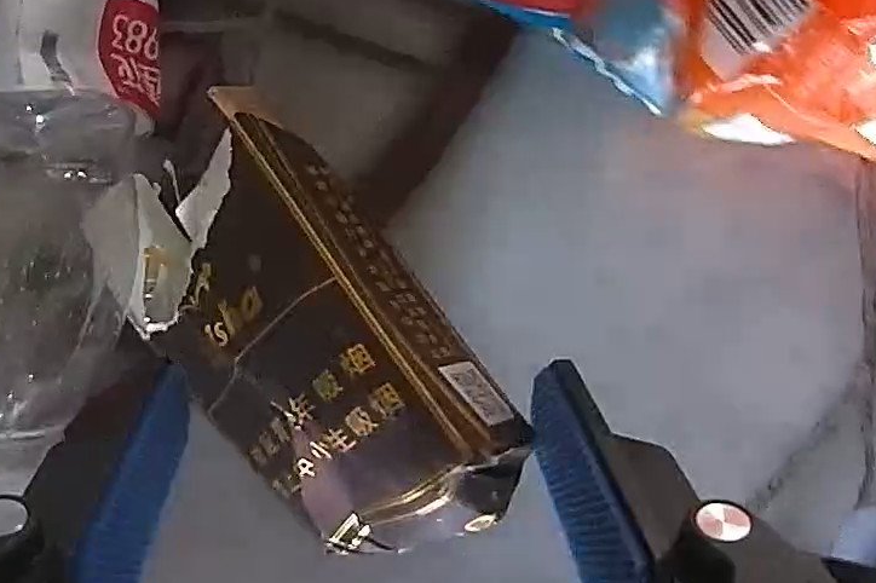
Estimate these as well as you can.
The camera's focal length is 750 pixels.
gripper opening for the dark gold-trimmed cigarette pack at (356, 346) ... 4 cm
